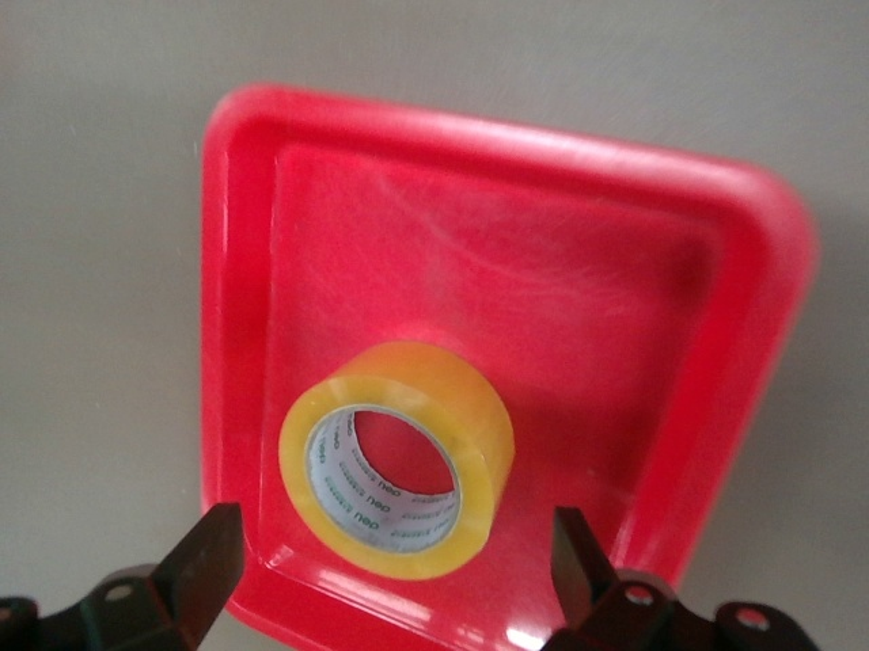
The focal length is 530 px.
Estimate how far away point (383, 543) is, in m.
0.27
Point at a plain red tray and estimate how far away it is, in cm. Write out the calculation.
Position in the image: (619, 281)
Edge pixels: (203, 354), (739, 439)
Span in the image = sqrt((739 - 203)^2 + (439 - 354)^2) = 543 px
Real span: about 26.5 cm
Distance = focal length * real span / span in the image = 530 * 26.5 / 543 = 25.9 cm
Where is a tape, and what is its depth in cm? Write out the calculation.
Position in the image: (397, 532)
Edge pixels: (338, 369), (470, 558)
Span in the image = sqrt((470 - 338)^2 + (558 - 369)^2) = 231 px
Real span: about 10.9 cm
Distance = focal length * real span / span in the image = 530 * 10.9 / 231 = 25.0 cm
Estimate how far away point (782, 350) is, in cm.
22.4
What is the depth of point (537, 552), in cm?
29.4
